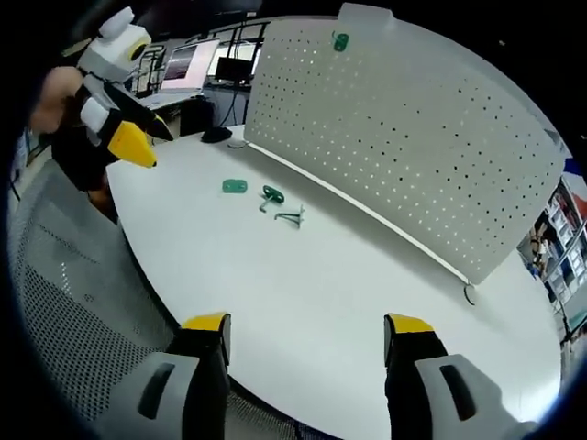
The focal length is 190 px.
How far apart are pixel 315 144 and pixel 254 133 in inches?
7.56

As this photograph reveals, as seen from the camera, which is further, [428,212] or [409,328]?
[428,212]

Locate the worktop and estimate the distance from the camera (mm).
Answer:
(348, 293), 236 mm

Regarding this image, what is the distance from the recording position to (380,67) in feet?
0.777

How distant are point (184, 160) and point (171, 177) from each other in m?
0.078

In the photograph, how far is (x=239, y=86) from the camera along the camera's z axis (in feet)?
6.819

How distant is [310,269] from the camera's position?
0.250m

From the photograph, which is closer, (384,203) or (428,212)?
(428,212)

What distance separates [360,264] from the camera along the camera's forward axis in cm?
27.9

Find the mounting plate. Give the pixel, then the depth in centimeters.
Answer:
(413, 128), 26.5 centimeters

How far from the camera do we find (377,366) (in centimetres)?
16.6

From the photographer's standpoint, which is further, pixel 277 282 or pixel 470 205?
pixel 470 205

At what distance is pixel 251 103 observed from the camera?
1.393 feet

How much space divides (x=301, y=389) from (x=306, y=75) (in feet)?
1.654

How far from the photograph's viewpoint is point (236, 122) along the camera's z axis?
205.5 cm

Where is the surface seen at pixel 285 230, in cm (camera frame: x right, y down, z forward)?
(-2.9, 0.8, 29.2)

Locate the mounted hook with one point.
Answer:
(340,41)

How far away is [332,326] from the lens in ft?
0.646

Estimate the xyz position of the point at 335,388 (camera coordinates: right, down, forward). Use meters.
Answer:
(0.030, 0.165, 0.142)

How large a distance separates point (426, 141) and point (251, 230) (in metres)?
0.321
